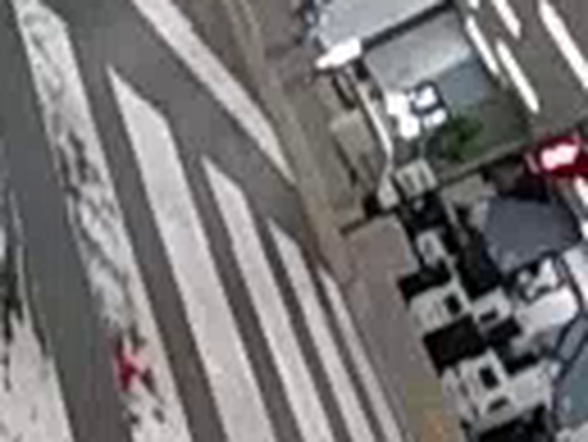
point x=98, y=380 observed depth (metres) = 2.6
point x=34, y=416 vs point x=225, y=366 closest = point x=34, y=416
distance from point x=98, y=380 to point x=225, y=366 (metres) = 1.0
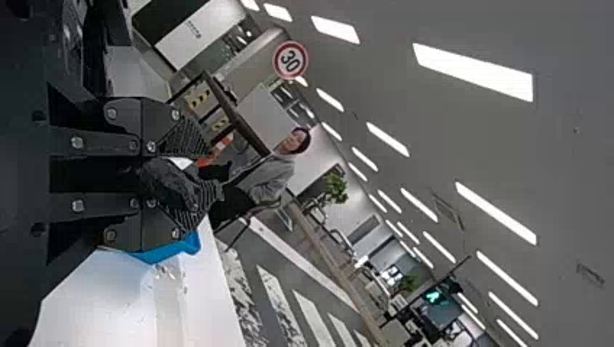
point x=529, y=145 observed depth (metres) = 2.8
point x=598, y=314 vs the packet @ x=168, y=181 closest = packet @ x=168, y=181
distance from the packet @ x=168, y=181 to point x=409, y=229 (metres) = 8.3
